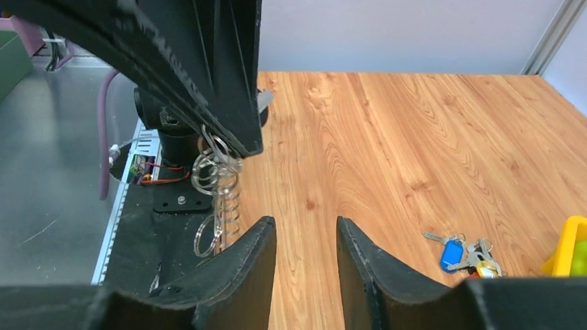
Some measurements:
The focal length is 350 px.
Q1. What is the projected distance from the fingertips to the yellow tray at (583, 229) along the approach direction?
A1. Around 13.7 cm.

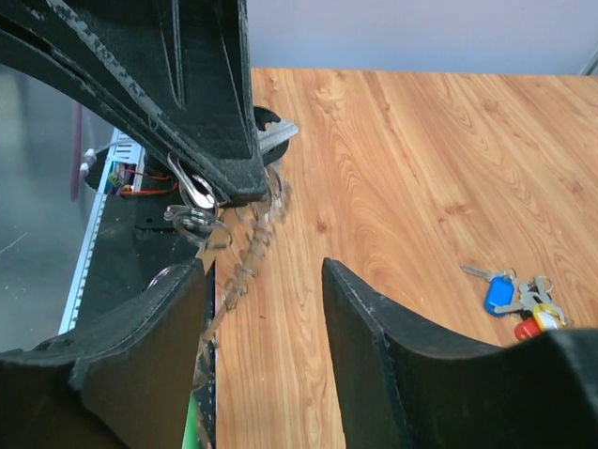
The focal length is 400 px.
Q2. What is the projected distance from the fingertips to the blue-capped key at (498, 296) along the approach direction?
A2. Around 11.3 cm.

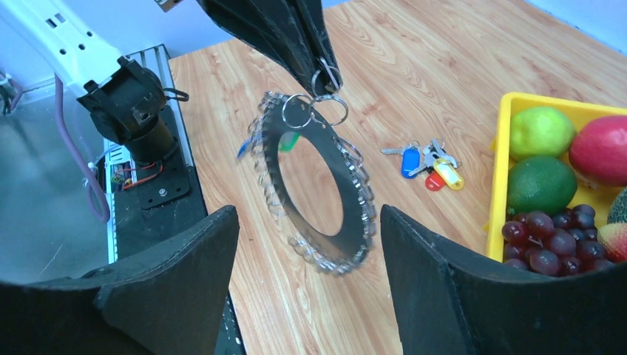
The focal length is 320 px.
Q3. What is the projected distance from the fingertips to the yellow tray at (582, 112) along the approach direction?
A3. Around 22.5 cm.

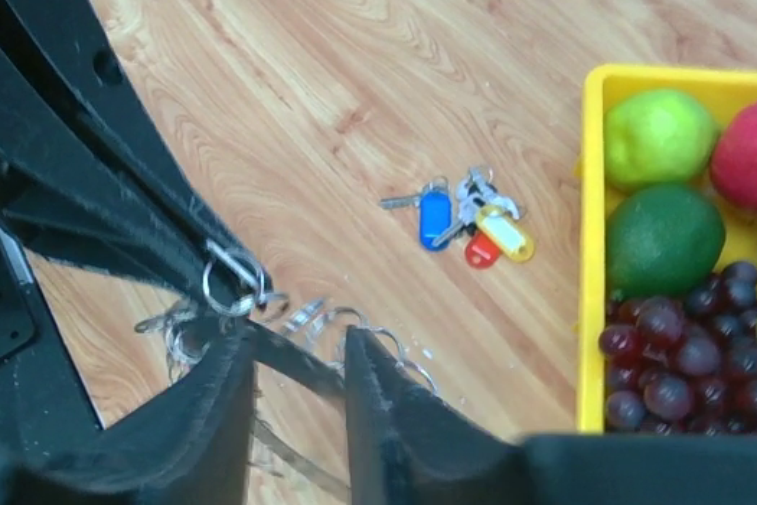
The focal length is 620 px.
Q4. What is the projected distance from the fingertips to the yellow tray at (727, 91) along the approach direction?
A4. Around 27.1 cm.

